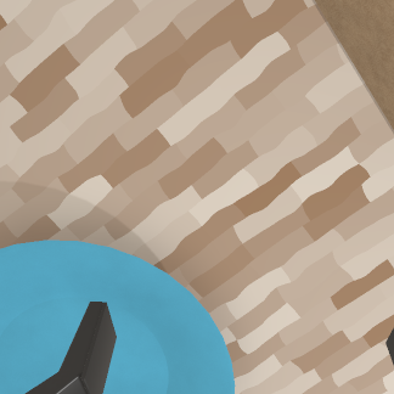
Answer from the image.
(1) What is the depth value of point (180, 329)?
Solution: 24.4 centimeters
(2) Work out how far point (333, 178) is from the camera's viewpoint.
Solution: 23.4 centimeters
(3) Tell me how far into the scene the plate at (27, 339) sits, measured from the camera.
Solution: 25.7 centimeters
